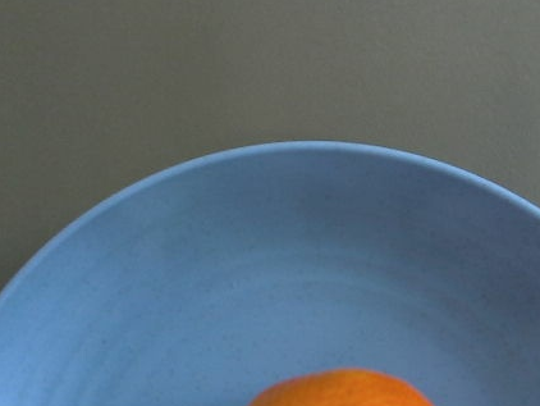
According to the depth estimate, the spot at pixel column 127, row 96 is eight inches from the camera.
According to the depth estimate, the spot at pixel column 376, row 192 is seven inches from the camera.
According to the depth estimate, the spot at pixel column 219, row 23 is eight inches from the camera.
